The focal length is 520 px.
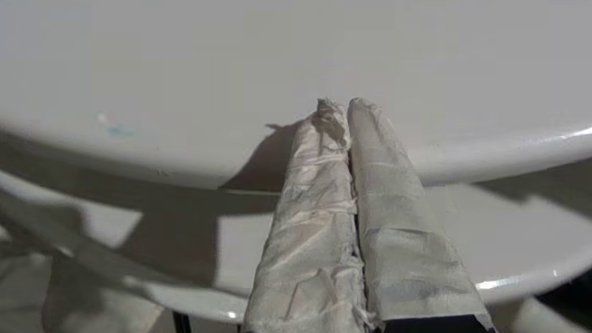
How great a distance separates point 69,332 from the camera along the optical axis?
76.1 cm

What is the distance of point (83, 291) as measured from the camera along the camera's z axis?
2.523 feet

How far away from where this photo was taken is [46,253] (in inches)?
29.46

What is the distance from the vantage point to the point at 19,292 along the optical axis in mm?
731

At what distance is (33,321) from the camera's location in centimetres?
73.9

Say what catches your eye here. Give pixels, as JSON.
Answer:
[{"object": "seat", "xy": [539, 238]}]

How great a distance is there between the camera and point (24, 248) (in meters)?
0.742

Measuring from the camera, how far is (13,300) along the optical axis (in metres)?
0.726
